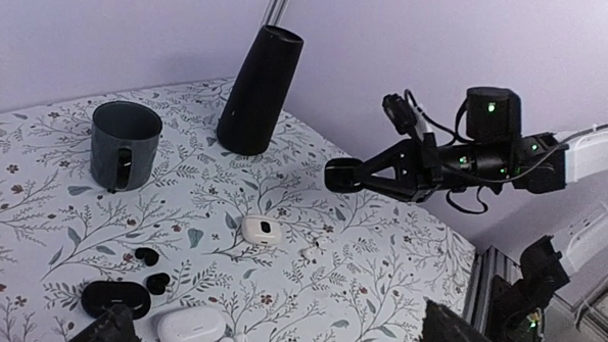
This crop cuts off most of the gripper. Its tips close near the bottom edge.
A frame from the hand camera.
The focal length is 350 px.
Should the end effector go left or right so it's aligned with the black mug seen at x=128, y=128? Tell me briefly.
=> I'm going with left.
How far forward must the end effector still travel before its fingertips come level with the black mug seen at x=128, y=128? Roughly is fine. Tell me briefly.
=> 35 cm more.
